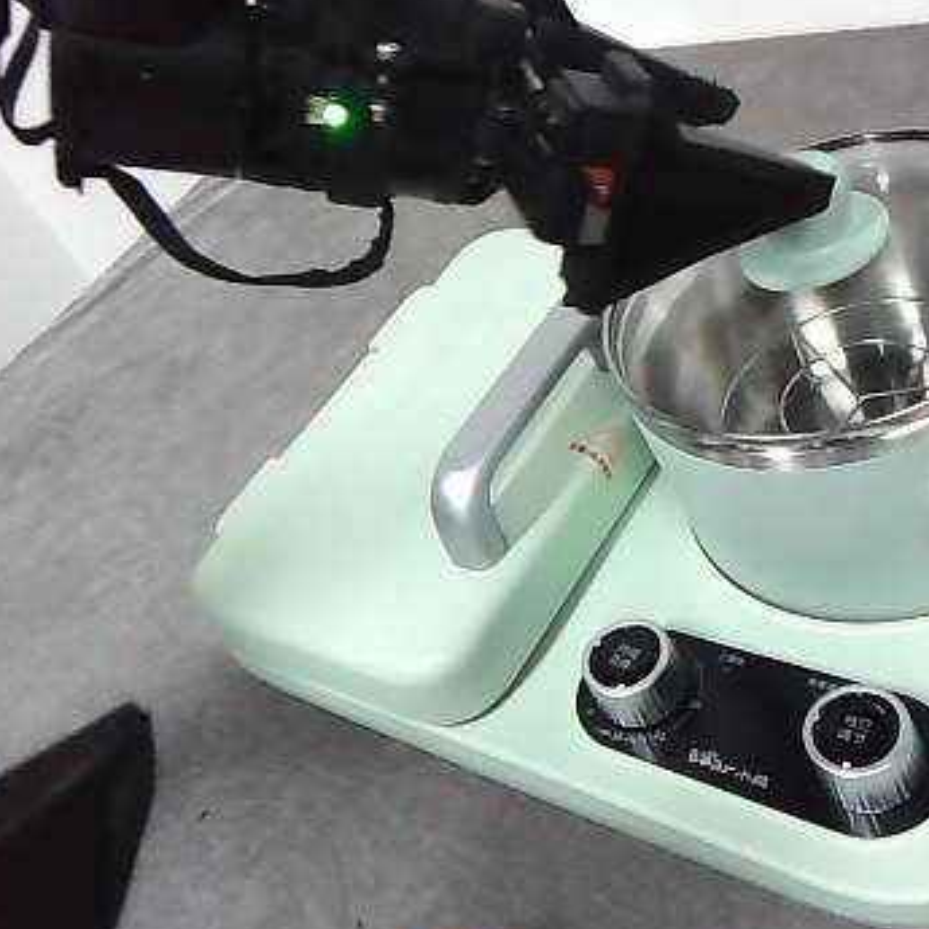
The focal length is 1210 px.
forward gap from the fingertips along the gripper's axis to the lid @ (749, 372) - 12 inches.
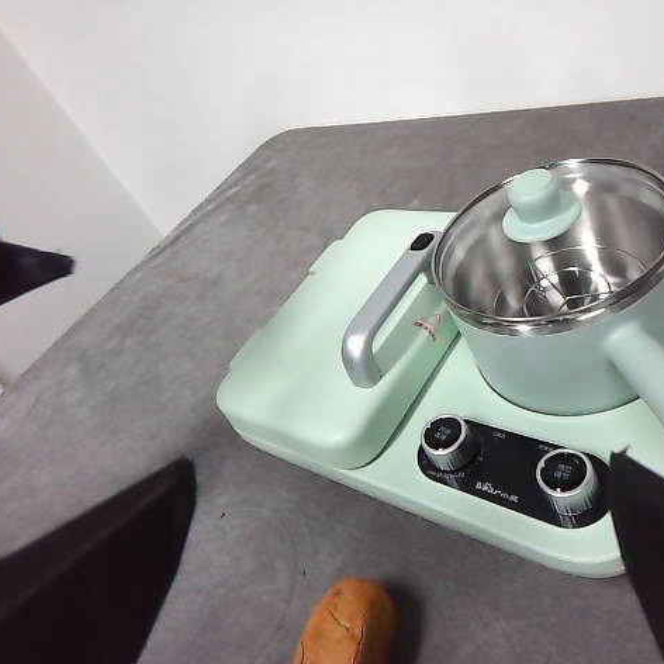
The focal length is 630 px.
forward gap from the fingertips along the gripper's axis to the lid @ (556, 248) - 11 inches.
